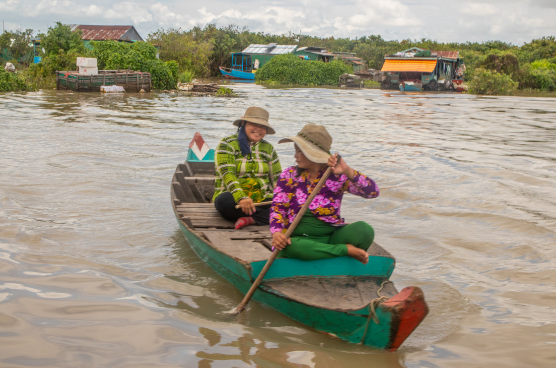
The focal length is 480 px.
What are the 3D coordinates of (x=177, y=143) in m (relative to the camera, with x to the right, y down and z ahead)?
(-2.34, -0.96, 11.11)

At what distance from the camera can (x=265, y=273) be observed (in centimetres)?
322

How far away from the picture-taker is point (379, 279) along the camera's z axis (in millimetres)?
3410

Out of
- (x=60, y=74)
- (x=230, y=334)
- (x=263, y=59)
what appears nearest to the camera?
(x=230, y=334)

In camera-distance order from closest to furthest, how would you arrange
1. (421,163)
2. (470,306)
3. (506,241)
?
(470,306) < (506,241) < (421,163)

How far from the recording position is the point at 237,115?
1677 centimetres

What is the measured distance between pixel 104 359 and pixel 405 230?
3944mm

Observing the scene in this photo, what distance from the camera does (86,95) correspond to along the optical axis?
20.9 m

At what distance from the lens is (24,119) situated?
13.1 m

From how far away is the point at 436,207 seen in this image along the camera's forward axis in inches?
264

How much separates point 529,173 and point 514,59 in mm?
31206

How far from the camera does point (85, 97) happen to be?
65.8 feet

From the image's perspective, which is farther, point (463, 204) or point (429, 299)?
point (463, 204)

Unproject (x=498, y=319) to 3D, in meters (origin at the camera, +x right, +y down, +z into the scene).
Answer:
(1.70, 1.04, 3.67)

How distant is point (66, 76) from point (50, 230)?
19811mm

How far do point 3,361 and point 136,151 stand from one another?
7430 mm

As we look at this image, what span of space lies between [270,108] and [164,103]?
14.6ft

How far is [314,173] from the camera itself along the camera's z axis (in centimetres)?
335

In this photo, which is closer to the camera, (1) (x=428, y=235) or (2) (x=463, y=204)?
(1) (x=428, y=235)

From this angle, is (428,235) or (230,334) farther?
(428,235)

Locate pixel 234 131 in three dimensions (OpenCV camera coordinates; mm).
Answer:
(-1235, -1489, 13523)

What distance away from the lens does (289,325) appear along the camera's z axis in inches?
132

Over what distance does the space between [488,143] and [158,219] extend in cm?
916
